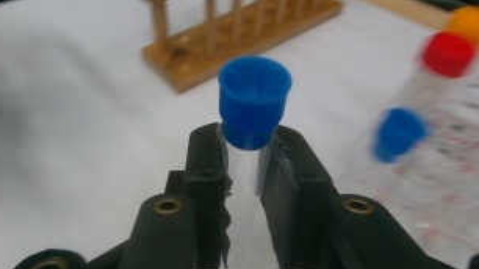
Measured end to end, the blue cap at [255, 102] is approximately 1.9 centimeters.
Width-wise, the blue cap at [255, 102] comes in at 1.2 centimeters.
